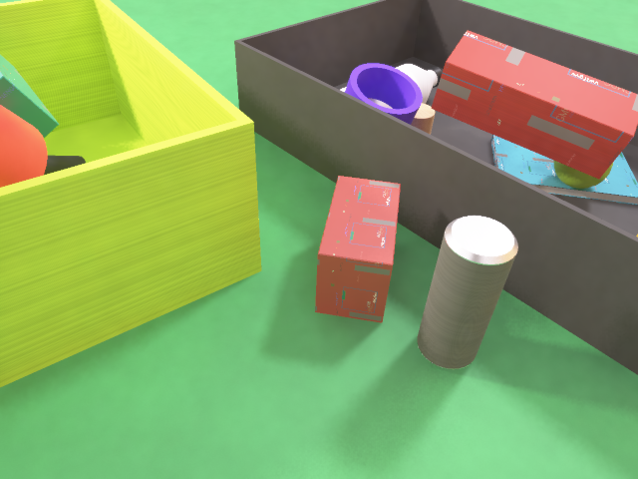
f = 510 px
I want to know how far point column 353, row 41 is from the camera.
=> approx. 83cm
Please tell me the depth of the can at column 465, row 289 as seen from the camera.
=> approx. 38cm
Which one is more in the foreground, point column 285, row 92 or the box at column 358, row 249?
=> the box at column 358, row 249
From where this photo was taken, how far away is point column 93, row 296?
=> approx. 42cm
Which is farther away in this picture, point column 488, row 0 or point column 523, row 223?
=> point column 488, row 0
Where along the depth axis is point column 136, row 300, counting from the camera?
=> approx. 45cm
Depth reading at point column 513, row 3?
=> approx. 124cm
